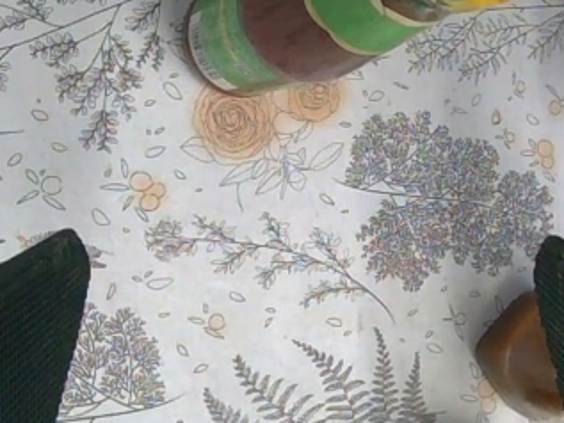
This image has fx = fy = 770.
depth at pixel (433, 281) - 15 inches
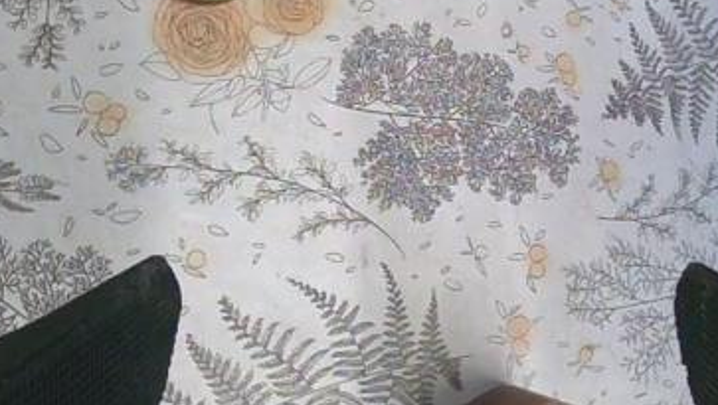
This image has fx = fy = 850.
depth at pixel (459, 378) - 15 inches
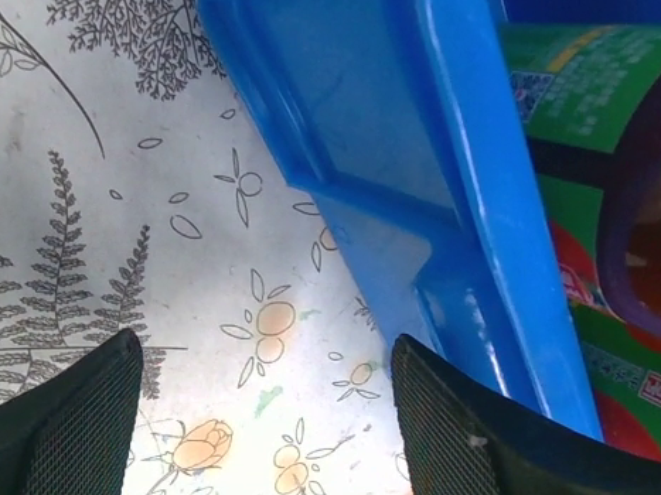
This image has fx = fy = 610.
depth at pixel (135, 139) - 6 inches
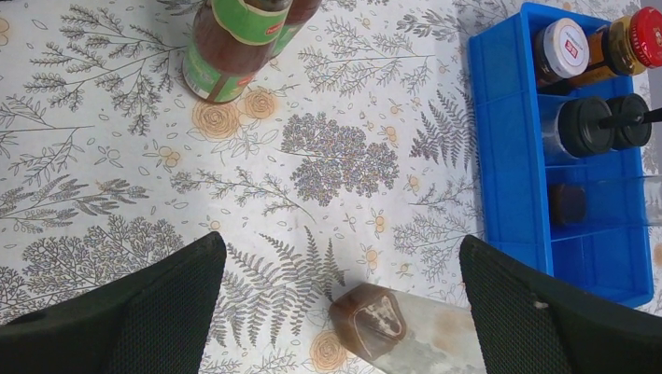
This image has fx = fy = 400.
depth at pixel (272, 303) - 14 inches
